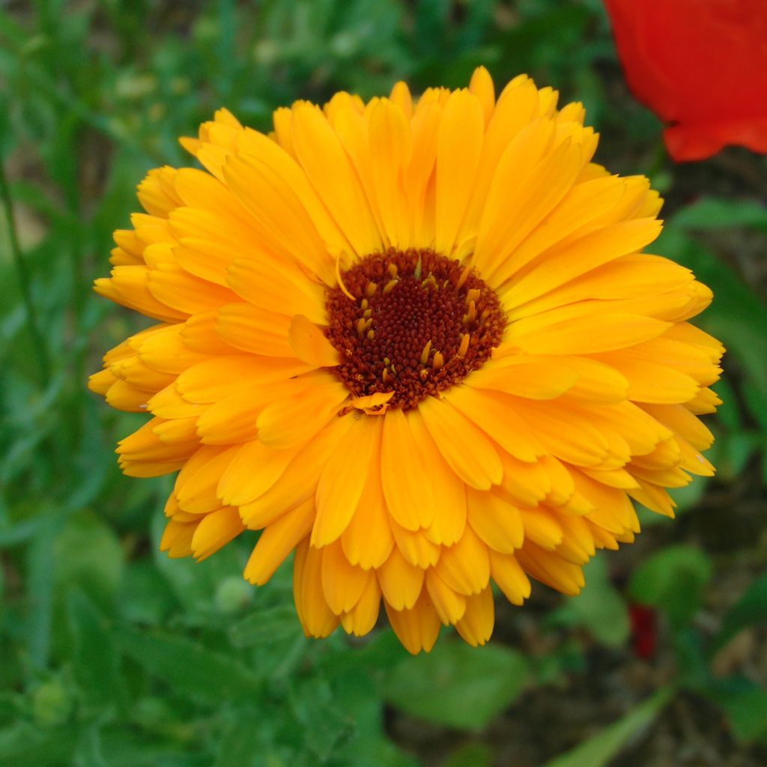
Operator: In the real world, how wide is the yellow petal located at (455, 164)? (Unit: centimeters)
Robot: Best guess: 0.4 centimeters.
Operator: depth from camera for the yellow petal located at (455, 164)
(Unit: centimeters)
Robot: Around 14.9 centimeters.
